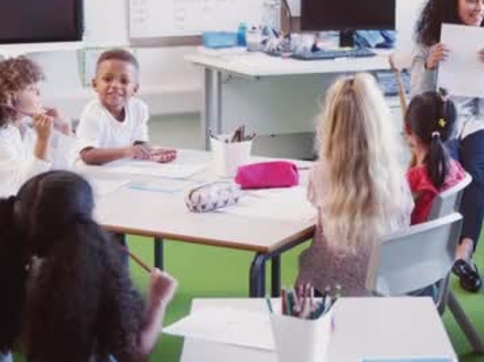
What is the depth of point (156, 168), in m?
3.604
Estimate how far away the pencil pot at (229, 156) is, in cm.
352.1
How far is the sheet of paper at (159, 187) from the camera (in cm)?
340.6
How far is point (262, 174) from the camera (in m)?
3.387
